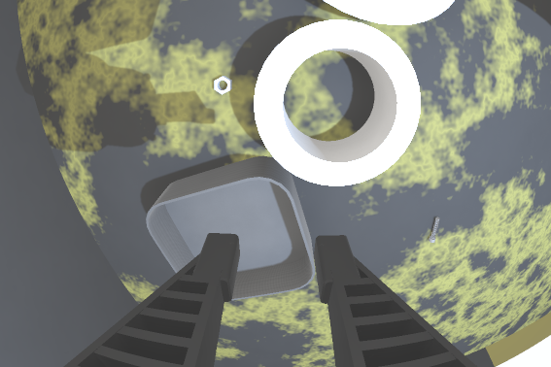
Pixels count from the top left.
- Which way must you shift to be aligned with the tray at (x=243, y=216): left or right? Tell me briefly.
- Left, judging by the image.
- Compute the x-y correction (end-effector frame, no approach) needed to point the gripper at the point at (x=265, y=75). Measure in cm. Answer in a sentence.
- The move is 0.8 centimetres left and 5.1 centimetres up.
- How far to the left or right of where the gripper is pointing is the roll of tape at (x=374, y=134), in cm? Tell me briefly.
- Best guess: 7.1 centimetres right.
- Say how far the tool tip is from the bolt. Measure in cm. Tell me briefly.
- 24.2 centimetres, roughly.
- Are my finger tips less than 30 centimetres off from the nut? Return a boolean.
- true
